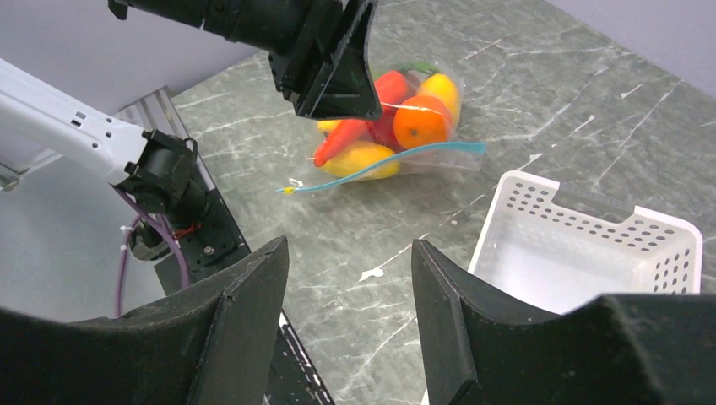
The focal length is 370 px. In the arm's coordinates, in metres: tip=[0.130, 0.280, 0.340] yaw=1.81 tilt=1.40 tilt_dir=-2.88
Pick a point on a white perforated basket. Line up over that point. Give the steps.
White perforated basket: at (572, 246)
Going straight down, the gripper lands at: (398, 355)
Offset right in the image ≈ 0.230 m
Offset up in the image ≈ 0.126 m
Image right, in the arm's axes = (cos(yaw), sin(yaw)) = (cos(1.81), sin(1.81)) = (-0.237, 0.972)
Image up, in the arm's axes = (-sin(yaw), cos(yaw)) = (-0.972, -0.237)
Move = offset right × image right + offset up × image up = 0.230 × (-0.237, 0.972) + 0.126 × (-0.972, -0.237) = (-0.177, 0.194) m
New position = tip + move = (0.130, 0.280) + (-0.177, 0.194) = (-0.047, 0.474) m
Distance to move = √((-0.177)² + 0.194²) = 0.263 m
Lined up before the move (within 0.02 m)? 0.263 ≥ 0.02, so no
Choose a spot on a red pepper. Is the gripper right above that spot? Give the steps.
Red pepper: at (391, 83)
Going straight down, the gripper lands at: (398, 355)
Offset right in the image ≈ 0.012 m
Offset up in the image ≈ 0.324 m
Image right, in the arm's axes = (cos(yaw), sin(yaw)) = (cos(1.81), sin(1.81)) = (-0.237, 0.972)
Image up, in the arm's axes = (-sin(yaw), cos(yaw)) = (-0.972, -0.237)
Move = offset right × image right + offset up × image up = 0.012 × (-0.237, 0.972) + 0.324 × (-0.972, -0.237) = (-0.318, -0.065) m
New position = tip + move = (0.130, 0.280) + (-0.318, -0.065) = (-0.188, 0.215) m
Distance to move = √((-0.318)² + (-0.065)²) = 0.325 m
Lined up (within 0.02 m)? 0.325 ≥ 0.02, so no
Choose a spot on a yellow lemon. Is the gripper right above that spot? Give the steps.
Yellow lemon: at (438, 88)
Going straight down, the gripper lands at: (398, 355)
Offset right in the image ≈ 0.076 m
Offset up in the image ≈ 0.327 m
Image right, in the arm's axes = (cos(yaw), sin(yaw)) = (cos(1.81), sin(1.81)) = (-0.237, 0.972)
Image up, in the arm's axes = (-sin(yaw), cos(yaw)) = (-0.972, -0.237)
Move = offset right × image right + offset up × image up = 0.076 × (-0.237, 0.972) + 0.327 × (-0.972, -0.237) = (-0.336, -0.004) m
New position = tip + move = (0.130, 0.280) + (-0.336, -0.004) = (-0.206, 0.276) m
Distance to move = √((-0.336)² + (-0.004)²) = 0.336 m
Lined up (within 0.02 m)? 0.336 ≥ 0.02, so no
